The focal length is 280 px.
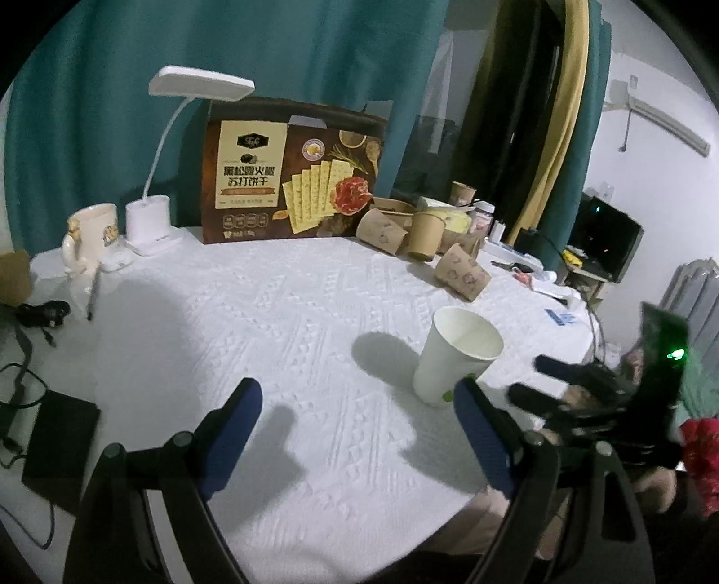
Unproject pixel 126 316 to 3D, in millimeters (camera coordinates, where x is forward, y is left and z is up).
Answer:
(242, 270, -13)

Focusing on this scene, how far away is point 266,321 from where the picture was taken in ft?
0.991

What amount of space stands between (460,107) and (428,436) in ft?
4.884

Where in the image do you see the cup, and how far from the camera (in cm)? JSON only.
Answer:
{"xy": [454, 355], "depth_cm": 20.6}

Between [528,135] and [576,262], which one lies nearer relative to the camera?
[528,135]

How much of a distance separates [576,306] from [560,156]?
0.749 metres

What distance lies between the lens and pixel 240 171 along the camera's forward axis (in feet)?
1.234

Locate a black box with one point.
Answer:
(59, 445)

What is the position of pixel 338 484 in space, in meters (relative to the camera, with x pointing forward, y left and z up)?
(0.172, 0.013, -0.132)

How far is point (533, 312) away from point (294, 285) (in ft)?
1.450

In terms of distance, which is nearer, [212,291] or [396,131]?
[212,291]

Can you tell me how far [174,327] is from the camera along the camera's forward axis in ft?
0.838

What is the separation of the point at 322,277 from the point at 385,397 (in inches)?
8.49

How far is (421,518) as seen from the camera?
158 millimetres

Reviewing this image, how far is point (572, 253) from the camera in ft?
3.950

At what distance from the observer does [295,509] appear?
0.490ft

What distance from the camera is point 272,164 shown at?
0.395m

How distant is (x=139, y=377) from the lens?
192mm

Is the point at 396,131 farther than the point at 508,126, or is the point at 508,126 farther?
the point at 508,126
